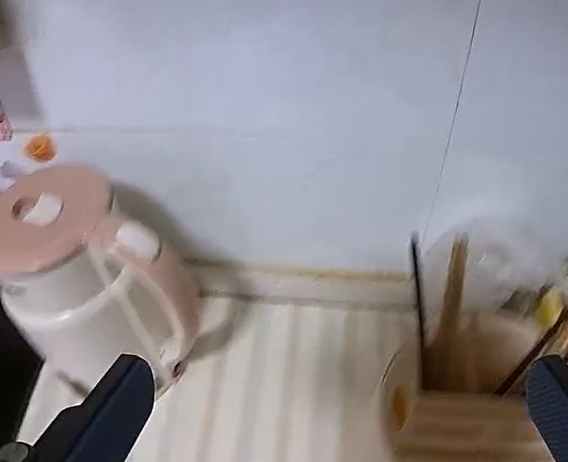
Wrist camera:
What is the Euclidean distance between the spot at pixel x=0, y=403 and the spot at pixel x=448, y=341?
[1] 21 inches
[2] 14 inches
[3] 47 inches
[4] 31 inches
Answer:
[1]
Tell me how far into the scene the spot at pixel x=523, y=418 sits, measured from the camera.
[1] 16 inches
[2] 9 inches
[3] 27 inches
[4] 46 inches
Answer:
[2]
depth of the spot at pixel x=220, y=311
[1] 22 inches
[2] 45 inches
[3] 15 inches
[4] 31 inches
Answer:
[1]
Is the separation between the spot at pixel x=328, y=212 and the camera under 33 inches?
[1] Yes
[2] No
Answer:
[1]
